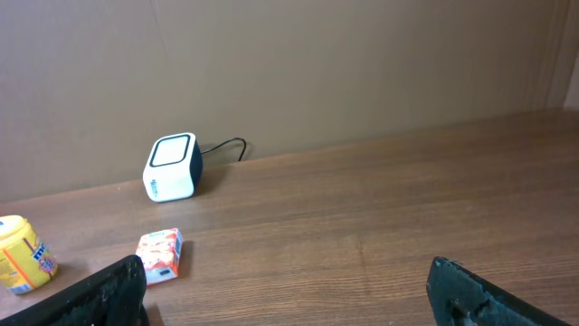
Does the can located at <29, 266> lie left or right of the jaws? Left.
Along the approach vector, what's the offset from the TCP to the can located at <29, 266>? ~212mm.
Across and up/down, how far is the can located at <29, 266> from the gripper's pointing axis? 335mm to the left and 208mm down.
